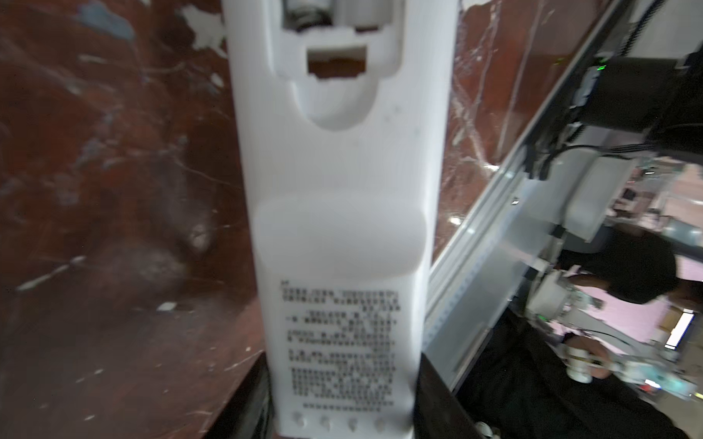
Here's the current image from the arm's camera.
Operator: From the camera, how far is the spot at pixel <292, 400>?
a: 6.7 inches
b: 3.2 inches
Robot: b: 3.2 inches
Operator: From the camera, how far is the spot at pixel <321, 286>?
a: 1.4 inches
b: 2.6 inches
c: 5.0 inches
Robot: b: 2.6 inches
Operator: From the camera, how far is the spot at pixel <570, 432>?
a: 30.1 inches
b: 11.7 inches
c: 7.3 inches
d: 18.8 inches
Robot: a: 30.1 inches
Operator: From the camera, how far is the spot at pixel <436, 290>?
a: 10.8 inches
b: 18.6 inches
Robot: a: 10.8 inches
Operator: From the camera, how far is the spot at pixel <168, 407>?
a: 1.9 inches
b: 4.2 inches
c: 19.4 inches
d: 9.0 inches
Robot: b: 4.2 inches
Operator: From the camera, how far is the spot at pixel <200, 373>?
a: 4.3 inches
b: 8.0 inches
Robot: a: 4.3 inches
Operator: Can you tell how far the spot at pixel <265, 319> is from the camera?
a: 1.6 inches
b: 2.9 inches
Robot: b: 2.9 inches
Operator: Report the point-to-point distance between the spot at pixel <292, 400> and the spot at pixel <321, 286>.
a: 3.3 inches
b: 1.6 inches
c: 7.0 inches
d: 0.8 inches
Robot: b: 1.6 inches
